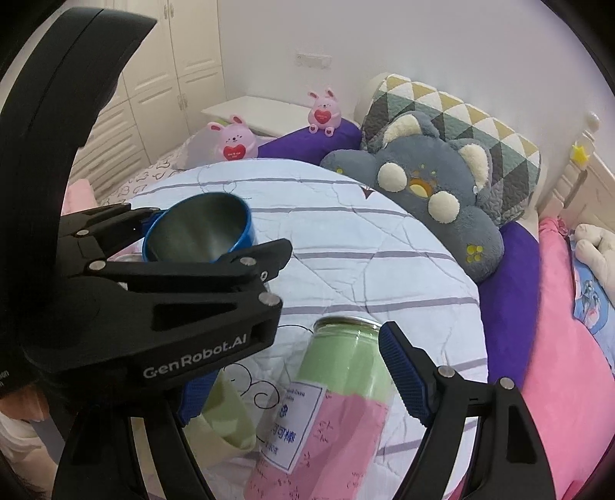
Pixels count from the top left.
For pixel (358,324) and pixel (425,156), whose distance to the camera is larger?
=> pixel (425,156)
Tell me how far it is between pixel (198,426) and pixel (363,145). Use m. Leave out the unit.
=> 0.92
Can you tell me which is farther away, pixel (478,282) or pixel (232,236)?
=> pixel (478,282)
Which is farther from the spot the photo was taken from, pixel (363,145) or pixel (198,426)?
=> pixel (363,145)
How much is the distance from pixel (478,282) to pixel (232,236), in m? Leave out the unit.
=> 0.64
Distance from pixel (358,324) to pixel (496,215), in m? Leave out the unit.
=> 0.75
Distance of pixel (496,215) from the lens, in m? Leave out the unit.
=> 0.56
